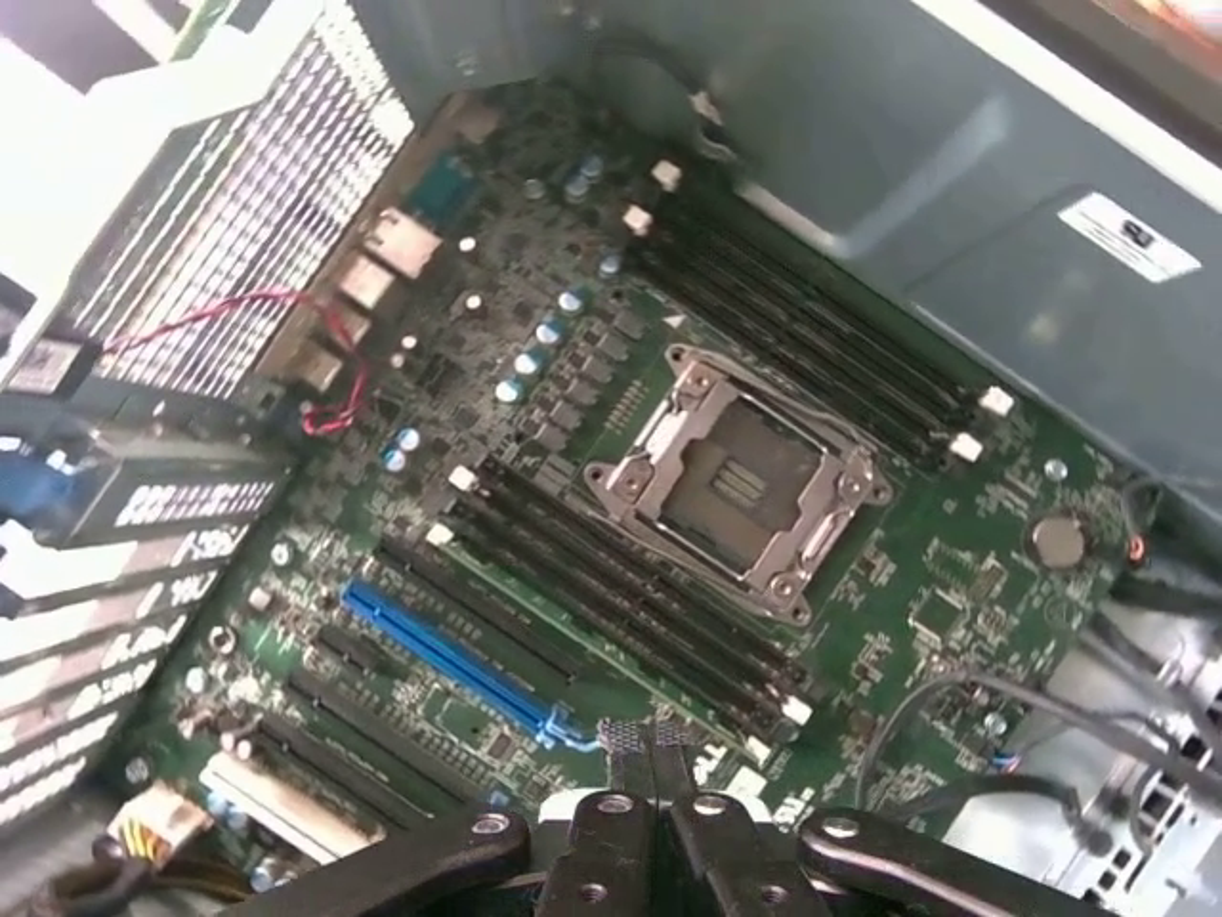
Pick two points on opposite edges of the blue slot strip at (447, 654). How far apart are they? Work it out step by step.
True size ≈ 10.7 cm
Endpoints: (349, 586), (583, 750)
Size in pixels = √((583 - 349)² + (750 - 586)²) = 286 px
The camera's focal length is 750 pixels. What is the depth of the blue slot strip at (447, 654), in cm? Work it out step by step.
Depth = focal length × true size / size in pixels = 750 × 10.7 / 286 = 28.1 cm
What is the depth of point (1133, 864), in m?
0.29
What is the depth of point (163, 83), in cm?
14.5
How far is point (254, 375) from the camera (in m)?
0.26
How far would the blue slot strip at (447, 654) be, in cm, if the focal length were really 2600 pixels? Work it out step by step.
Depth = focal length × true size / size in pixels = 2600 × 10.7 / 286 = 97.3 cm
